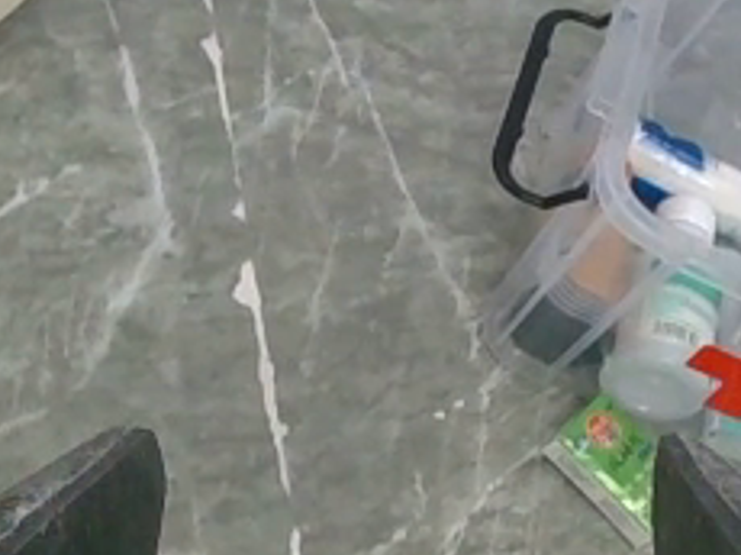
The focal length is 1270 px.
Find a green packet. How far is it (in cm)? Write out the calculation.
Position in the image: (604, 450)
Edge pixels: (590, 498), (648, 437)
Size in pixels = sqrt((648 - 590)**2 + (498 - 437)**2) = 84 px
Real size ~ 3.6 cm
Depth = focal length * real size / size in pixels = 1270 * 3.6 / 84 = 54.4 cm
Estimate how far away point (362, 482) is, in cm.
48.4
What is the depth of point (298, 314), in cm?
50.9
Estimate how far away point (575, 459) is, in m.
0.514
